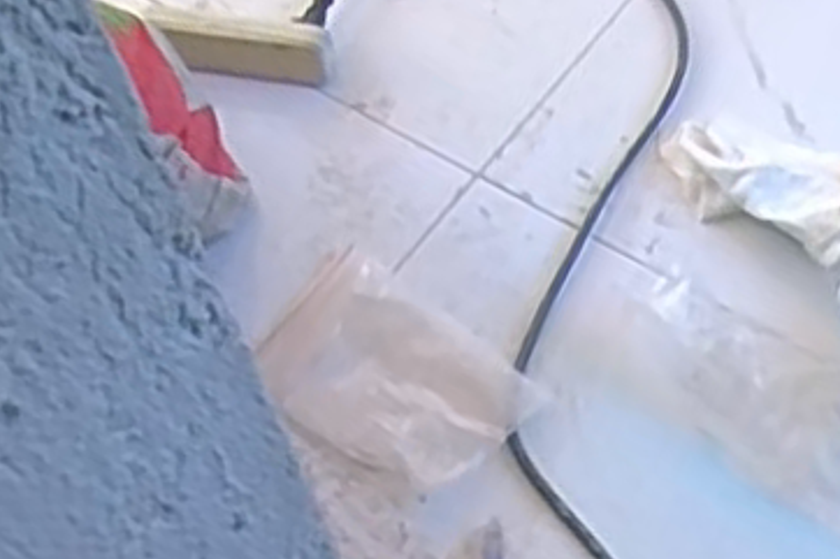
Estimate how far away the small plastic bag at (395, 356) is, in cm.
85.0
